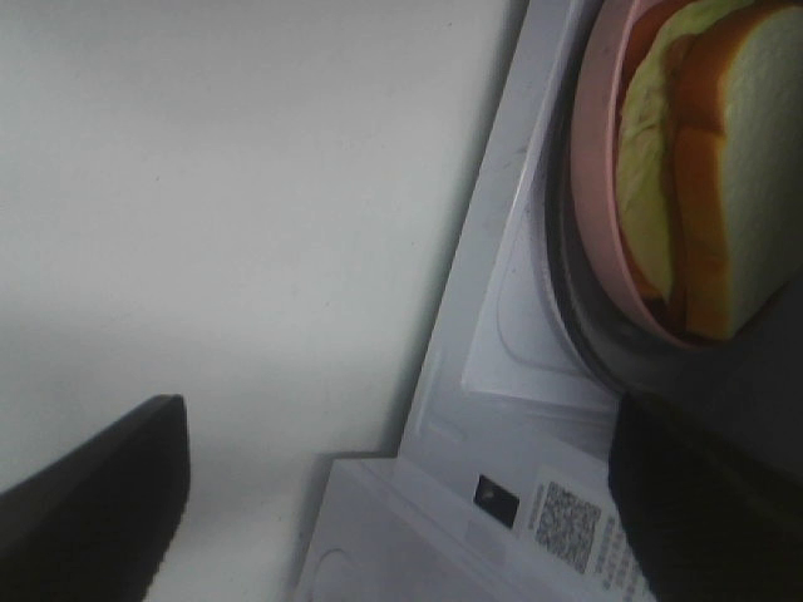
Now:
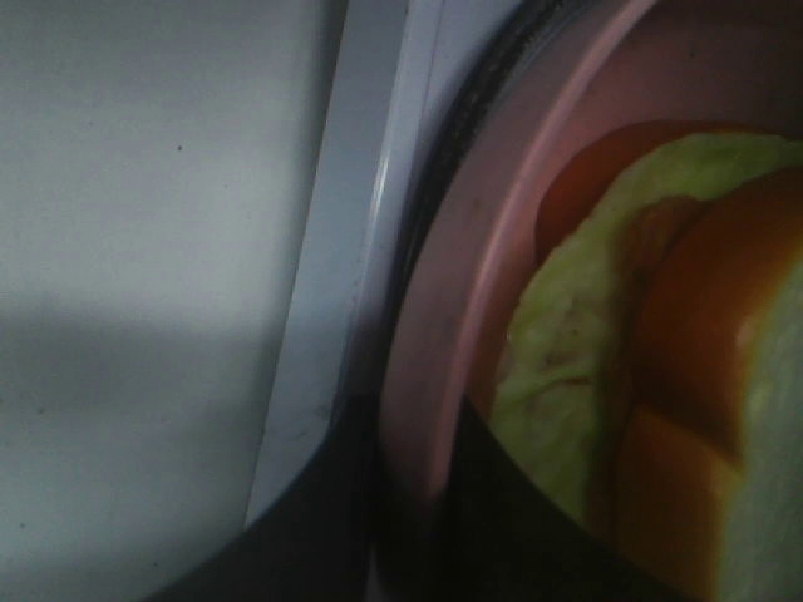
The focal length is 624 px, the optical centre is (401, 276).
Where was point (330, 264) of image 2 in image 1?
[532, 78]
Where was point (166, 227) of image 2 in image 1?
[437, 65]
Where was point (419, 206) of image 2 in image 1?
[577, 53]
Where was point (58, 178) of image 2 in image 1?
[401, 31]
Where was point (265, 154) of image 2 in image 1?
[482, 36]
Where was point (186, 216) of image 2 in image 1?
[446, 61]
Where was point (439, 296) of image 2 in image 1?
[599, 72]
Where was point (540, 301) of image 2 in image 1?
[631, 97]
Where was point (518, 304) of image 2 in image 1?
[621, 97]
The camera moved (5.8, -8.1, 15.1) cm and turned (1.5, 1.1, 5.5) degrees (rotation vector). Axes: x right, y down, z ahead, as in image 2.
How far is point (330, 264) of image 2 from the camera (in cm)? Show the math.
Same point in image 1: (532, 78)
Lens distortion: small
Without the rotation = (532, 78) rotated by (-1.5, -1.1, -5.5) degrees = (500, 86)
Shift in y = 86 - 264 = -178 px
Pixels from centre = 86 - 276 = -190 px
Depth = (focal length * move down - pixels from centre * move ahead) / shift = (624 * (-8.1) - (-190) * 15.1) / (-178) = (-5054.4 - (-2869)) / (-178) = -2185.4 / (-178) = 12.3 cm
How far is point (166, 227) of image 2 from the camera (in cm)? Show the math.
Same point in image 1: (437, 65)
Lens distortion: small
Without the rotation = (437, 65) rotated by (-1.5, -1.1, -5.5) degrees = (405, 81)
Shift in x = 405 - 166 = 239 px
Pixels from centre = 405 - 401 = 4 px
Depth = (focal length * move right - pixels from centre * move ahead) / shift = (624 * 5.8 - 4 * 15.1) / 239 = (3619.2 - 60.4) / 239 = 3558.8 / 239 = 14.9 cm
